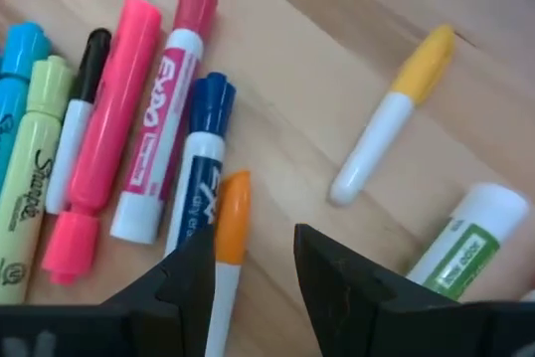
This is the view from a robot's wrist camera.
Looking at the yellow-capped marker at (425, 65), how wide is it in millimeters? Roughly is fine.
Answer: 13 mm
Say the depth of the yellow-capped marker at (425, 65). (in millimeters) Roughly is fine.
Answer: 136 mm
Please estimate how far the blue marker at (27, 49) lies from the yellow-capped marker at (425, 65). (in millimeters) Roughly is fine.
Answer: 178 mm
